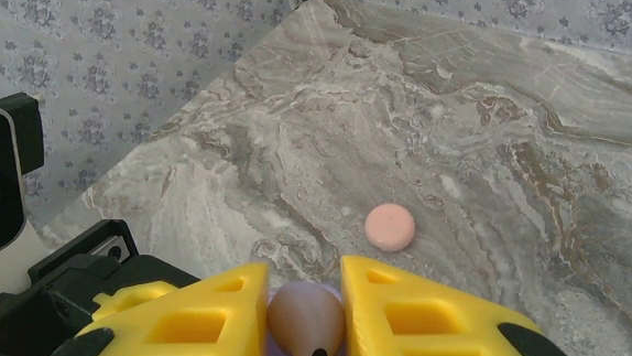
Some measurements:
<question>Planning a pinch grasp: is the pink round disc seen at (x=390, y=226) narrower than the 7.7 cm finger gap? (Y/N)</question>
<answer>Y</answer>
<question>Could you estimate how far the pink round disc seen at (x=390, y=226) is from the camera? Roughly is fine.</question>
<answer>I'd estimate 42 cm.</answer>
